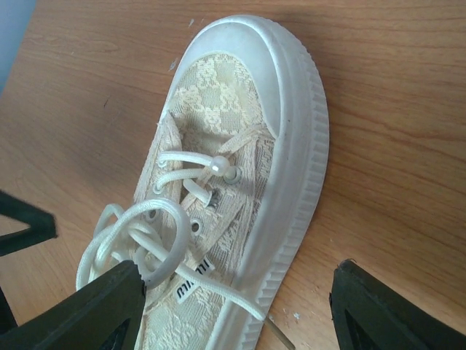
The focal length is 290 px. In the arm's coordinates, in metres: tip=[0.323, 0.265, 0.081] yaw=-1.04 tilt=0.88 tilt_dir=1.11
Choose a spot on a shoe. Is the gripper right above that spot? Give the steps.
Shoe: pixel (212, 230)
Spot straight below the gripper: (309, 266)
Error right in the picture ≈ -0.028 m
Error up in the picture ≈ 0.017 m
Picture right, in the arm's axes = (cos(yaw), sin(yaw)) = (cos(-1.04), sin(-1.04)) = (0.506, -0.862)
Picture up, in the arm's axes = (-sin(yaw), cos(yaw)) = (0.862, 0.506)
Move = error right · picture right + error up · picture up = -0.028 · (0.506, -0.862) + 0.017 · (0.862, 0.506) = (0.000, 0.033) m
New position = tip + move = (0.323, 0.265) + (0.000, 0.033) = (0.323, 0.298) m
Distance to move = √(0.000² + 0.033²) = 0.033 m
Lined up (within 0.02 m)? 0.033 ≥ 0.02, so no
